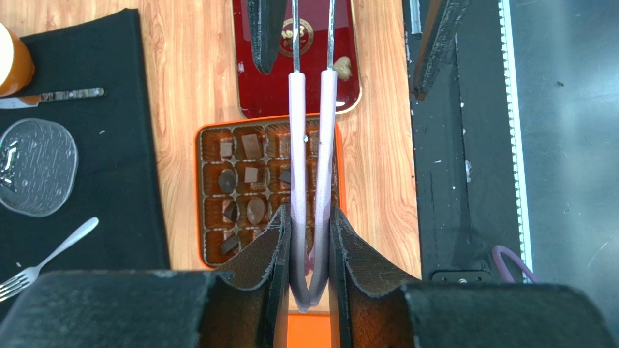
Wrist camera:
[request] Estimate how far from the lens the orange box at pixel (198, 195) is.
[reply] 39.3 centimetres
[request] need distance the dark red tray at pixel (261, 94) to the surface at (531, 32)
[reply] 35.5 centimetres
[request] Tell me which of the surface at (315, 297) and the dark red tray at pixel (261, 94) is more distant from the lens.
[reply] The dark red tray at pixel (261, 94)
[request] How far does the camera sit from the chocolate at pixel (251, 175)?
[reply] 40.2 centimetres
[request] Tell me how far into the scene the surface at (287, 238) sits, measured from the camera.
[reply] 10.3 centimetres
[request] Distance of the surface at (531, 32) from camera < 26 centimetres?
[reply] No
